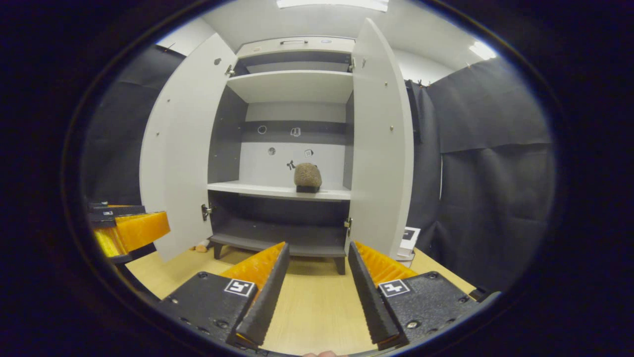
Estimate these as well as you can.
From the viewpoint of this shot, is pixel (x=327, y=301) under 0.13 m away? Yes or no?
No
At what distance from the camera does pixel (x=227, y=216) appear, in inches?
23.0 in
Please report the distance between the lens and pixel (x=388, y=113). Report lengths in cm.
22.0 cm
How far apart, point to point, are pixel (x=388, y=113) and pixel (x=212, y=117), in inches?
20.7 in
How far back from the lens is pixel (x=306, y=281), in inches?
16.4 in
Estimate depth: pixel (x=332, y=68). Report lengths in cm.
55.5 cm
